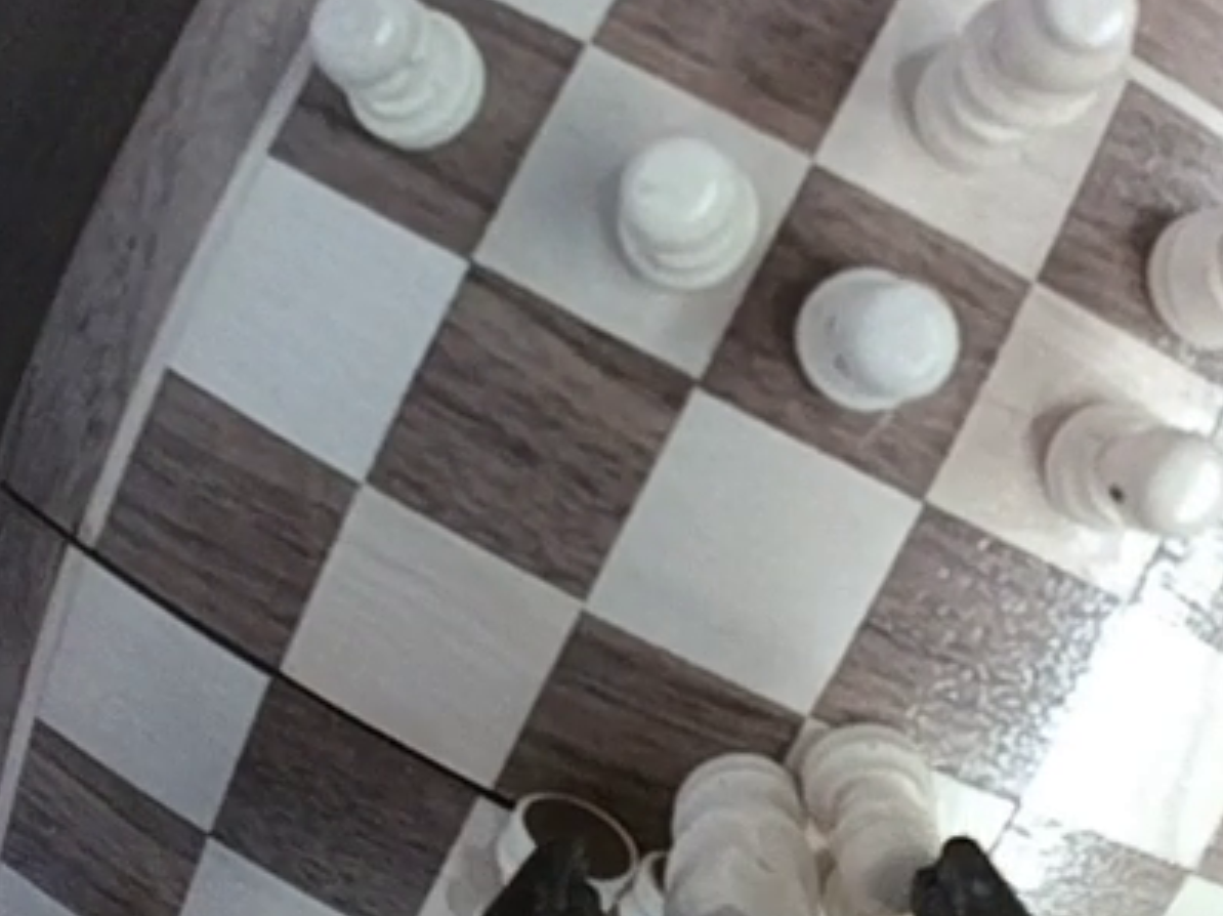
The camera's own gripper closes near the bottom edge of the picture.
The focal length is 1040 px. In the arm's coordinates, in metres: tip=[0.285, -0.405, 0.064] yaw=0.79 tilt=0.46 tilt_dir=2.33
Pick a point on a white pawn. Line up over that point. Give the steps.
White pawn: at (407, 72)
Spot straight below the gripper: (759, 887)
Offset right in the image ≈ -0.036 m
Offset up in the image ≈ 0.082 m
Image right, in the arm's axes = (cos(yaw), sin(yaw)) = (cos(0.79), sin(0.79)) = (0.704, 0.710)
Image up, in the arm's axes = (-sin(yaw), cos(yaw)) = (-0.710, 0.704)
Move = offset right × image right + offset up × image up = -0.036 × (0.704, 0.710) + 0.082 × (-0.710, 0.704) = (-0.084, 0.032) m
New position = tip + move = (0.285, -0.405) + (-0.084, 0.032) = (0.201, -0.373) m
Length of the move = √((-0.084)² + 0.032²) = 0.090 m
Lined up already (within 0.02 m)? 0.090 ≥ 0.02, so no
